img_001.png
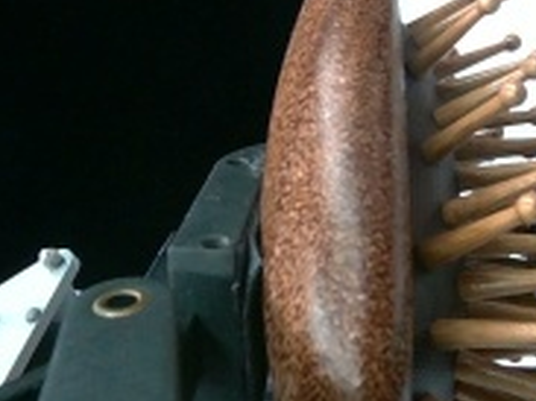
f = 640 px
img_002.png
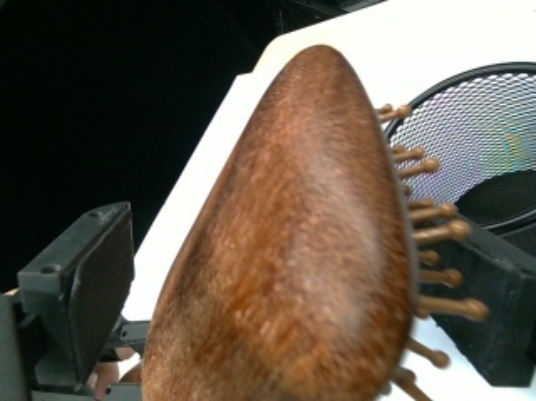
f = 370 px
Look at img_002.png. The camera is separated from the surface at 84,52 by 109.3 centimetres.
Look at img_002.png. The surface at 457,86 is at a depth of 19.1 centimetres.
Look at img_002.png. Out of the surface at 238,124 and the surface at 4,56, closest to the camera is the surface at 238,124.
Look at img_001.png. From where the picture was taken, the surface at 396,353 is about 6.2 centimetres away.
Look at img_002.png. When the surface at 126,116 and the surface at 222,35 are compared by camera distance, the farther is the surface at 222,35.
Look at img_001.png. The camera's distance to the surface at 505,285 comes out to 8.4 centimetres.
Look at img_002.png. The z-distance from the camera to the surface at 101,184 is 121.7 centimetres.
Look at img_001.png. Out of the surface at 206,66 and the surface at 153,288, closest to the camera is the surface at 153,288.
